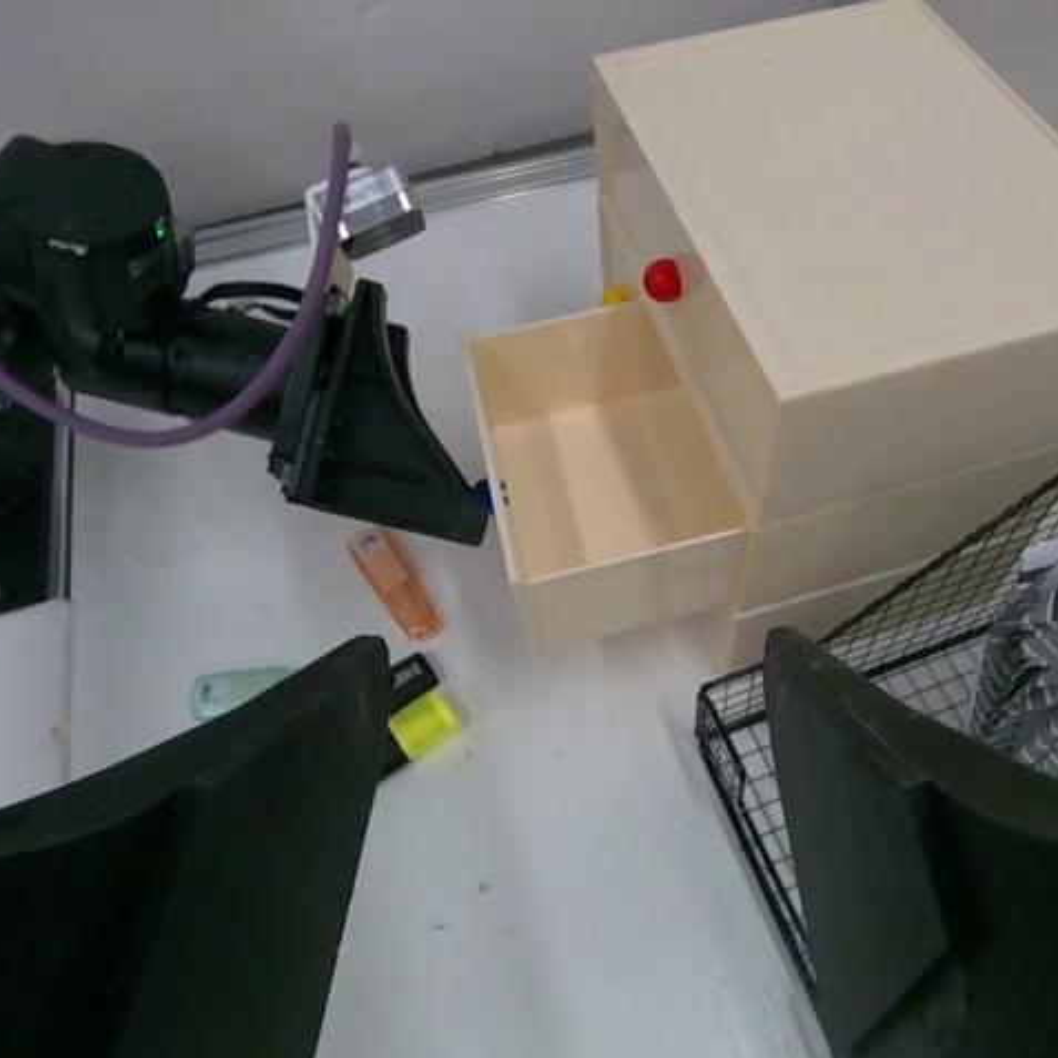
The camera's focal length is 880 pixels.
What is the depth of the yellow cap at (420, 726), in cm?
46.2
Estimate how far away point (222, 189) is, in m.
0.797
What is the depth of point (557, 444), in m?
0.479
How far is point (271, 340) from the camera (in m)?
0.379
